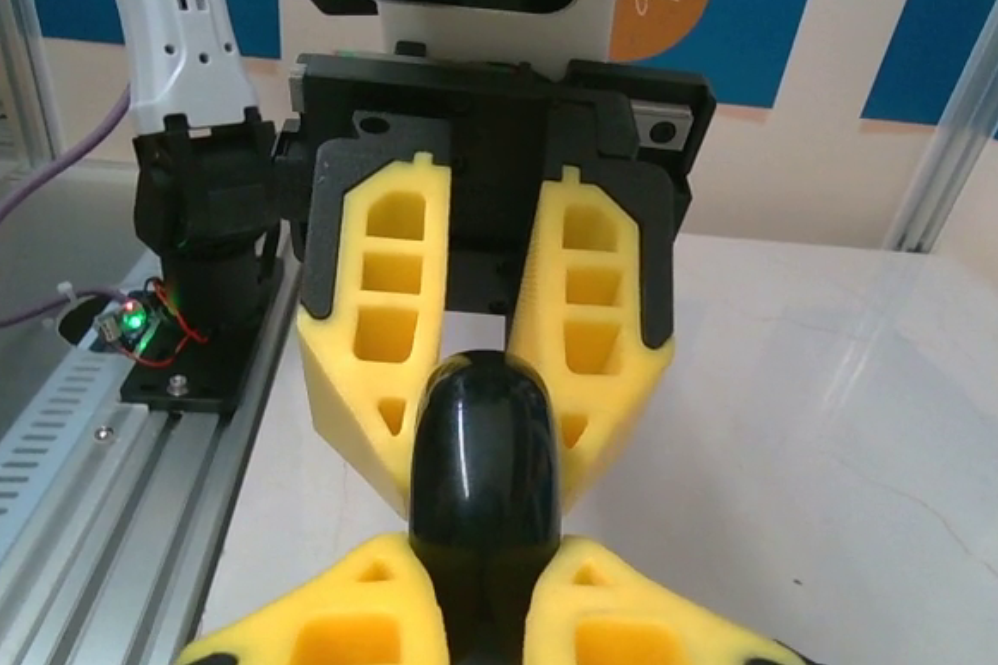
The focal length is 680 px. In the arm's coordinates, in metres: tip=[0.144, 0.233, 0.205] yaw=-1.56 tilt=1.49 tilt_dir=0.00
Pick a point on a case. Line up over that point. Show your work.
Case: pixel (483, 461)
Spot straight below the gripper: (489, 579)
Gap right in the picture: about -0.004 m
Gap up in the picture: about 0.000 m
Picture right, in the arm's axes = (cos(yaw), sin(yaw)) = (cos(-1.56), sin(-1.56)) = (0.011, -1.000)
Picture up, in the arm's axes = (-sin(yaw), cos(yaw)) = (1.000, 0.011)
Move = gap right * picture right + gap up * picture up = -0.004 * (0.011, -1.000) + 0.000 * (1.000, 0.011) = (0.000, 0.004) m
Target = tip + move = (0.144, 0.233) + (0.000, 0.004) = (0.144, 0.237) m
Length of the move = sqrt(0.000^2 + 0.004^2) = 0.004 m
Lined up already (within 0.02 m)? 0.004 < 0.02, so yes
